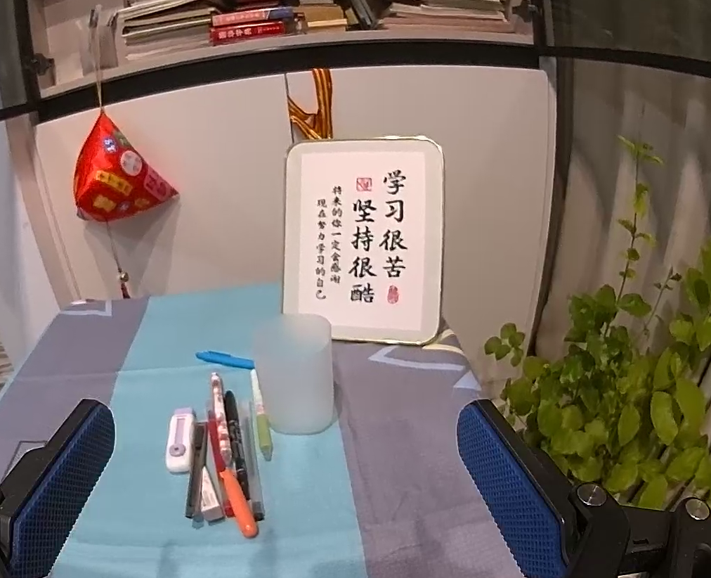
### Who's closer to the camera, the spot at (100,550) or the spot at (570,218)? Reply in plain English.
Of the spot at (100,550) and the spot at (570,218), the shallower in depth is the spot at (100,550).

### What depth does the camera see the spot at (349,355) at in cm? Reply in plain English.
The distance between the lens and the spot at (349,355) is 50.0 cm.

### Am I right that the spot at (530,226) is closer to the camera than the spot at (586,434), or not? True or false?
false

### Please tell me the depth of the spot at (177,253) as seen from the camera. (Unit: cm) Reply in plain English.
By my estimate, the spot at (177,253) is 81.9 cm from the camera.

### In three-dimensional space, how far apart are the spot at (481,470) and the spot at (570,218) in cm? Reply in plain English.
The spot at (481,470) and the spot at (570,218) are 96.3 cm apart.

### i need the depth for the spot at (481,470)
(Unit: cm) Reply in plain English.
The spot at (481,470) sits 10.1 cm from the camera.

